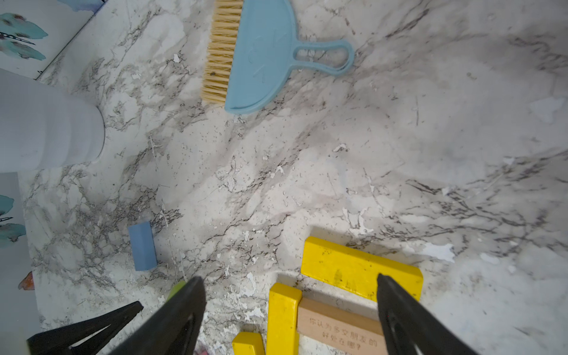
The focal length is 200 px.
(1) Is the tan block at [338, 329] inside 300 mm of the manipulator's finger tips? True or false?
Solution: True.
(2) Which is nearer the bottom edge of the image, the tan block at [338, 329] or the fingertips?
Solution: The tan block at [338, 329] is nearer the bottom of the image than the fingertips.
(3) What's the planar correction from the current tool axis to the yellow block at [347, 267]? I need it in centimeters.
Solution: It's 5.0 cm to the right and 4.8 cm down in the gripper's frame.
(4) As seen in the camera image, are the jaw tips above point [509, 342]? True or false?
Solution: True.
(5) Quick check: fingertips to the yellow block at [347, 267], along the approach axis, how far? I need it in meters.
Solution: I'd say 0.053 m.
